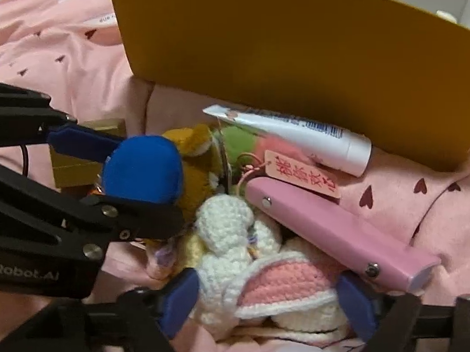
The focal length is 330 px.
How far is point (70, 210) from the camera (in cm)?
10.0
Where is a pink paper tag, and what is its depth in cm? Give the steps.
Location: (302, 174)
Opposite edges: (263, 160), (339, 189)
Apparent size = sqrt((339 - 263)**2 + (189 - 160)**2) = 81 px
Actual size ~ 5.3 cm
Distance from the camera = focal length * actual size / apparent size = 330 * 5.3 / 81 = 21.6 cm
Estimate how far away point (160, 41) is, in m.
0.233
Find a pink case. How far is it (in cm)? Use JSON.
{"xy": [341, 241], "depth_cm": 14.6}
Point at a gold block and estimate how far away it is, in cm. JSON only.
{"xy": [77, 171], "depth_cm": 22.0}
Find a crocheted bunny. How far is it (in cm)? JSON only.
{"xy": [258, 270], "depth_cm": 16.0}
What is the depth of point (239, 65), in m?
0.227
